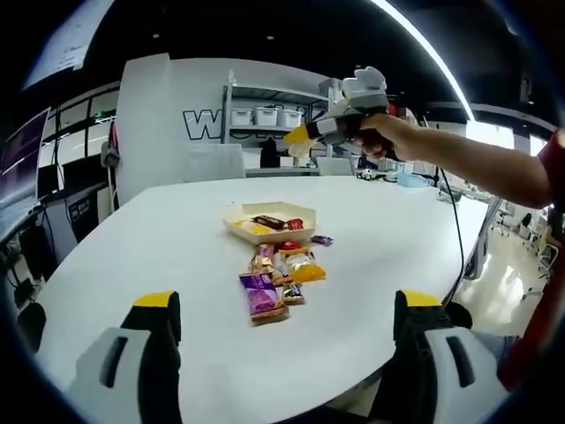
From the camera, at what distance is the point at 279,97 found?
2.47 metres

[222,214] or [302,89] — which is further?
[302,89]

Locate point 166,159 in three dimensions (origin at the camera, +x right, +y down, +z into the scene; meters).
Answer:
(-1.683, -0.731, 2.154)

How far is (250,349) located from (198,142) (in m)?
2.78

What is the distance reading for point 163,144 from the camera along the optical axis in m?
2.07

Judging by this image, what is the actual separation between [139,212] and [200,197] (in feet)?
0.88

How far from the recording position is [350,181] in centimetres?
122.7

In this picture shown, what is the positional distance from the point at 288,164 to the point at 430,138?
8.651 ft

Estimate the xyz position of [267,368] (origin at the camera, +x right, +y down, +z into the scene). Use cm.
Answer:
(-1.6, 13.9, 12.1)

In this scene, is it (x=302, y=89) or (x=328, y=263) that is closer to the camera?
(x=328, y=263)

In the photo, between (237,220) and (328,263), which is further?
(237,220)

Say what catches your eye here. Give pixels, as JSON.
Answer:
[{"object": "shallow cream cardboard tray", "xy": [269, 231]}]

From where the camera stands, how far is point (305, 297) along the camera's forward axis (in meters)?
0.22

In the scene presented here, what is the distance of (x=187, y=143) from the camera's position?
228.4cm

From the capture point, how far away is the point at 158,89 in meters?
1.73

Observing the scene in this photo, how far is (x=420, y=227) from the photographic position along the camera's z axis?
0.44 m

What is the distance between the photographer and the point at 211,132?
2.41m

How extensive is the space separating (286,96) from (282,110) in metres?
0.47
